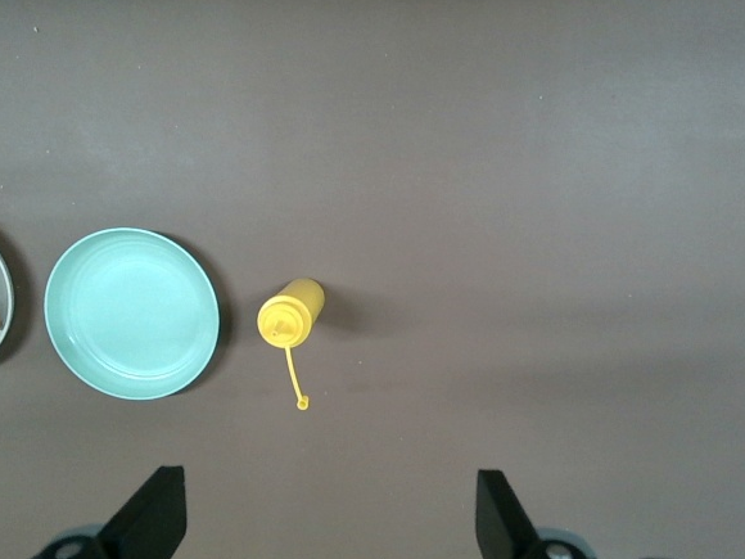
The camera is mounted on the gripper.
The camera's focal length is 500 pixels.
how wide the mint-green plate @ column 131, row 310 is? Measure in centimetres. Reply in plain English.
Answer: The mint-green plate @ column 131, row 310 measures 19.9 centimetres across.
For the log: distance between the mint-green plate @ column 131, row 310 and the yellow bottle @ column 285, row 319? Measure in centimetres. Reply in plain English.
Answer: The mint-green plate @ column 131, row 310 and the yellow bottle @ column 285, row 319 sit about 25.5 centimetres from each other.
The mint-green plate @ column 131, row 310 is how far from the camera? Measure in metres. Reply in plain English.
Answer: In this image, the depth of the mint-green plate @ column 131, row 310 is roughly 0.576 metres.
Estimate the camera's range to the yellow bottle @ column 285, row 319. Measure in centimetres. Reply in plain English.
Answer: The yellow bottle @ column 285, row 319 sits 42.4 centimetres from the camera.
